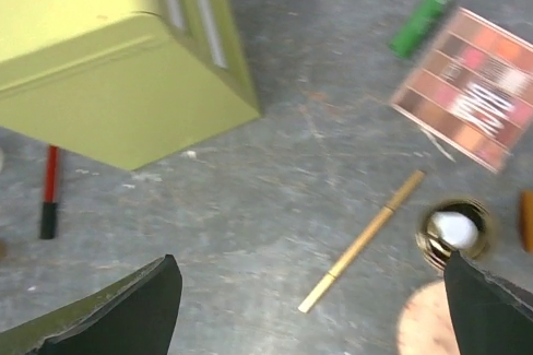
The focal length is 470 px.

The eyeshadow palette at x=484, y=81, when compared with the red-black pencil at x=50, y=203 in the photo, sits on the right.
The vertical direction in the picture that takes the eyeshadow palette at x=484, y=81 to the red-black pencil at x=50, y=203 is down.
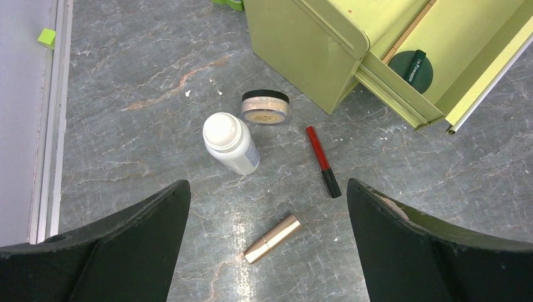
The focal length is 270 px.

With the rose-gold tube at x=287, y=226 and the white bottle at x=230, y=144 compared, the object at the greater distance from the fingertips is the rose-gold tube.
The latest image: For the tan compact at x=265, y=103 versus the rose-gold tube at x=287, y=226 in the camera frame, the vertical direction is up.
